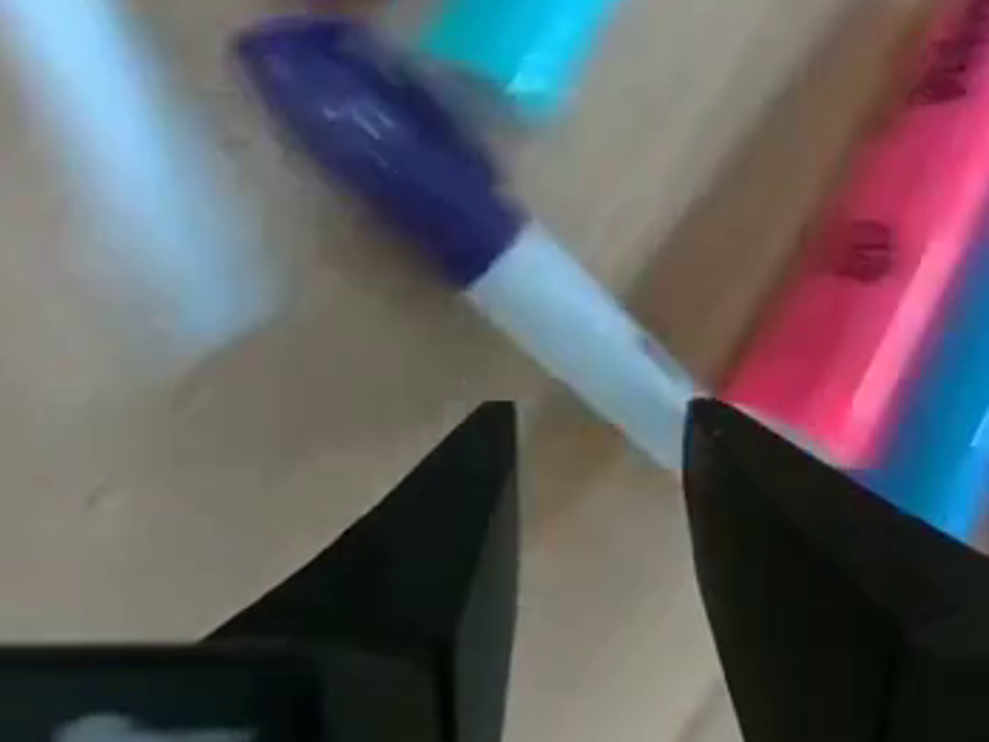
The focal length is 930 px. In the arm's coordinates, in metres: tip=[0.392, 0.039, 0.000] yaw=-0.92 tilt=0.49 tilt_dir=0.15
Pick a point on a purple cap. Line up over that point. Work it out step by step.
Purple cap: pixel (476, 254)
Where the gripper would land: (591, 449)
Error right in the picture ≈ -0.018 m
Error up in the picture ≈ 0.023 m
Picture right, in the arm's axes = (cos(yaw), sin(yaw)) = (cos(-0.92), sin(-0.92)) = (0.606, -0.796)
Picture up, in the arm's axes = (-sin(yaw), cos(yaw)) = (0.796, 0.606)
Move = error right × picture right + error up × picture up = -0.018 × (0.606, -0.796) + 0.023 × (0.796, 0.606) = (0.007, 0.028) m
Target = tip + move = (0.392, 0.039) + (0.007, 0.028) = (0.399, 0.067) m
Length of the move = √(0.007² + 0.028²) = 0.029 m
Lined up before the move (within 0.02 m)? 0.029 ≥ 0.02, so no
